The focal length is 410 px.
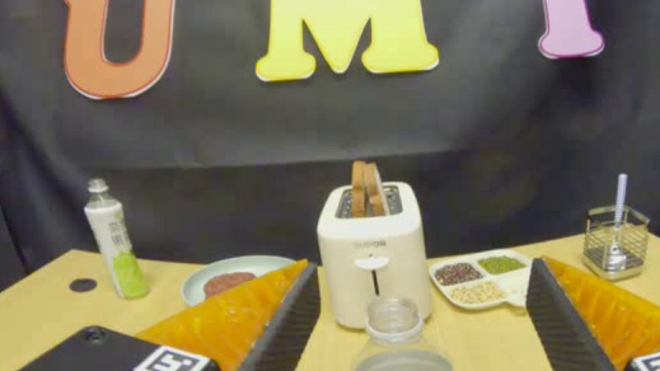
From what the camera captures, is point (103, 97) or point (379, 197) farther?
point (103, 97)

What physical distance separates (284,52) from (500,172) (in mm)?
480

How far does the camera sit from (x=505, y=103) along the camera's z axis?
2.297ft

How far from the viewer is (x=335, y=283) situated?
483 millimetres

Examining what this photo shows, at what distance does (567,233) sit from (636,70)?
44.7 centimetres

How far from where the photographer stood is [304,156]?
2.411ft

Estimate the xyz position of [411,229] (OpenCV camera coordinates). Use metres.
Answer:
(0.090, 0.058, 0.459)

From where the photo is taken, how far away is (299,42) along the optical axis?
0.71 meters

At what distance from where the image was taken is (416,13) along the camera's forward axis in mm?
686

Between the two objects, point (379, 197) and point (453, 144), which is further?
point (453, 144)

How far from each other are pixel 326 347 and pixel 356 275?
0.12m

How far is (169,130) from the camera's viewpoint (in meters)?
0.73

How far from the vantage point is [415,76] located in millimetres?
704

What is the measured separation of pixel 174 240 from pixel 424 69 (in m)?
0.61

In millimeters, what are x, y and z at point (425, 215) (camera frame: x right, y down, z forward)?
(173, 66, 748)

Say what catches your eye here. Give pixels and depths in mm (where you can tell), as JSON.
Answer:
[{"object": "white divided dish", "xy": [482, 280], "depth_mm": 546}, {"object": "cream toaster", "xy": [373, 254], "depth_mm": 457}, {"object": "small wire holder", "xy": [617, 242]}, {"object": "plate", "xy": [263, 267]}]

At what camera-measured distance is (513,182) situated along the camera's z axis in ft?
2.40
